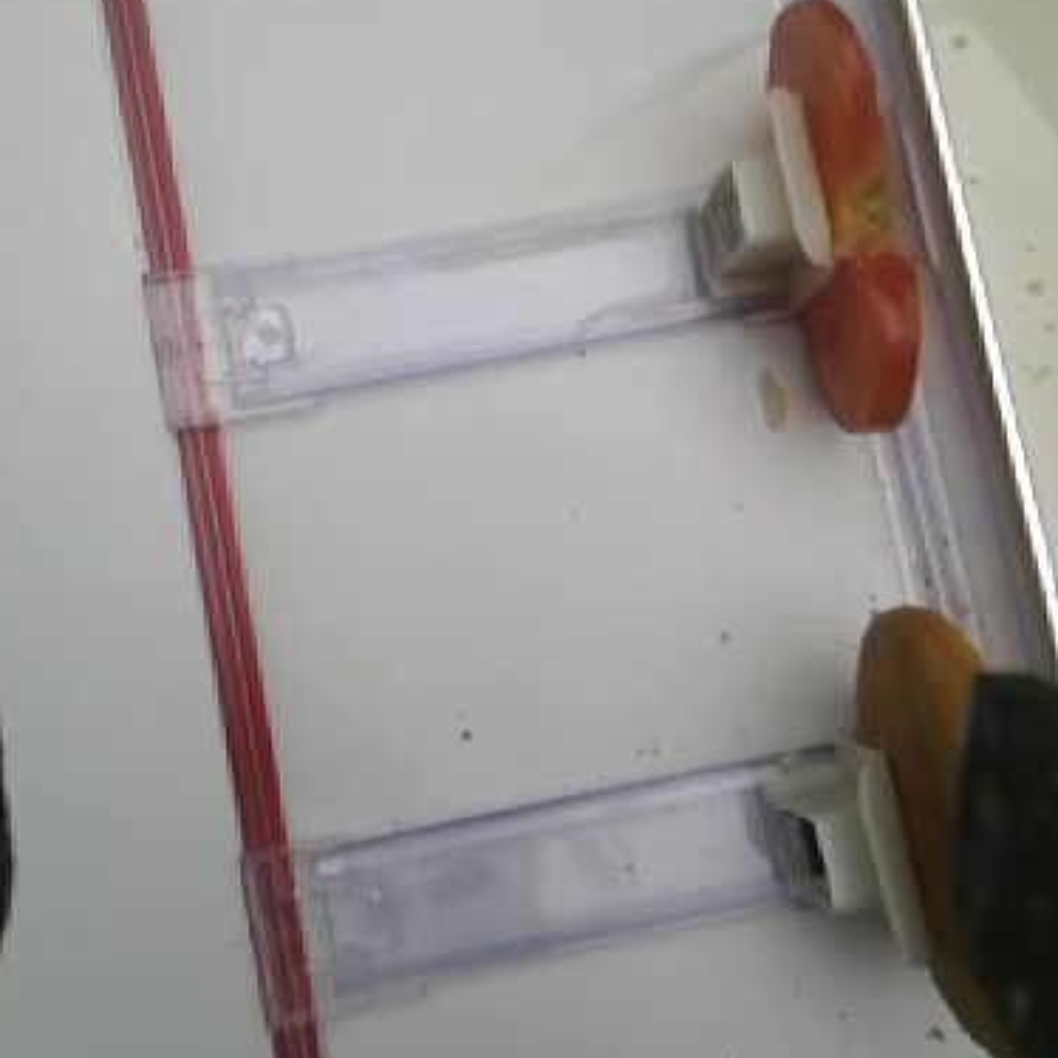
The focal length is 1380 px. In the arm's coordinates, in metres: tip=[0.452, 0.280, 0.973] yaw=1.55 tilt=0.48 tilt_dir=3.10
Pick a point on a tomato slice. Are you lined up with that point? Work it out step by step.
Tomato slice: at (858, 323)
Spot straight below the gripper: (460, 670)
Gap right in the image ≈ 0.082 m
Gap up in the image ≈ 0.073 m
Image right, in the arm's axes = (cos(yaw), sin(yaw)) = (cos(1.55), sin(1.55)) = (0.021, 1.000)
Image up, in the arm's axes = (-sin(yaw), cos(yaw)) = (-1.000, 0.021)
Move = gap right * image right + gap up * image up = 0.082 * (0.021, 1.000) + 0.073 * (-1.000, 0.021) = (-0.071, 0.084) m
Goal = tip + move = (0.452, 0.280) + (-0.071, 0.084) = (0.381, 0.364) m
Length of the move = sqrt((-0.071)^2 + 0.084^2) = 0.110 m
Lined up (within 0.02 m)? 0.110 >= 0.02, so no
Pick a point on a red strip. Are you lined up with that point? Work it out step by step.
Red strip: at (287, 991)
Spot straight below the gripper: (460, 670)
Gap right in the image ≈ -0.041 m
Gap up in the image ≈ -0.072 m
Image right, in the arm's axes = (cos(yaw), sin(yaw)) = (cos(1.55), sin(1.55)) = (0.021, 1.000)
Image up, in the arm's axes = (-sin(yaw), cos(yaw)) = (-1.000, 0.021)
Move = gap right * image right + gap up * image up = -0.041 * (0.021, 1.000) + (-0.072) * (-1.000, 0.021) = (0.071, -0.043) m
Goal = tip + move = (0.452, 0.280) + (0.071, -0.043) = (0.523, 0.237) m
Length of the move = sqrt(0.071^2 + (-0.043)^2) = 0.083 m
Lined up (within 0.02 m)? 0.083 >= 0.02, so no
